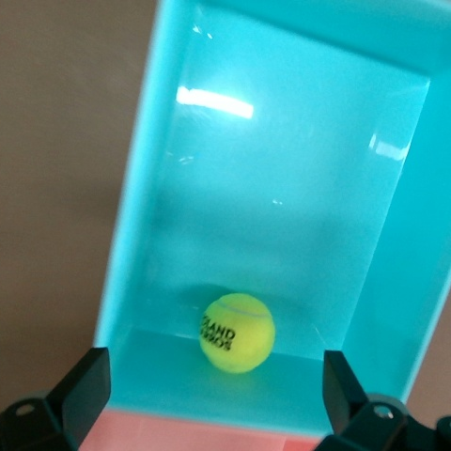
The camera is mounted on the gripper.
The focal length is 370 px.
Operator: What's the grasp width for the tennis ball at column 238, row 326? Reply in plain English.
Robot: roughly 6.6 cm
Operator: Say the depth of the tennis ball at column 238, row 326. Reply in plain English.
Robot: The depth is 31.0 cm.
